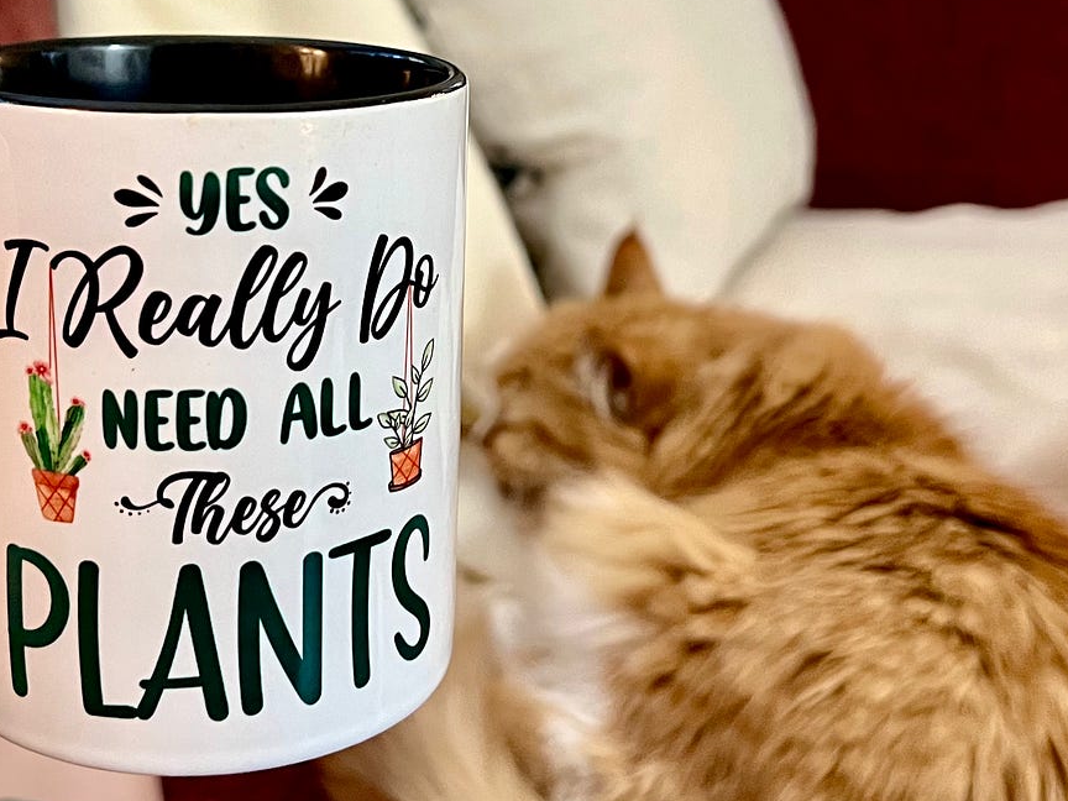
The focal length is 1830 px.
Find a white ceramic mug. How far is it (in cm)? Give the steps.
Position in the image: (192, 389)
Opposite edges: (186, 38), (197, 773)
Span in pixels = sqrt((197 - 186)^2 + (773 - 38)^2) = 735 px
Physical span: about 10.7 cm
Depth = focal length * physical span / span in pixels = 1830 * 10.7 / 735 = 26.6 cm
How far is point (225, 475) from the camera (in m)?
0.26
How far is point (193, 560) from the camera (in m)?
0.27
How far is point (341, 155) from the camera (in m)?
0.26
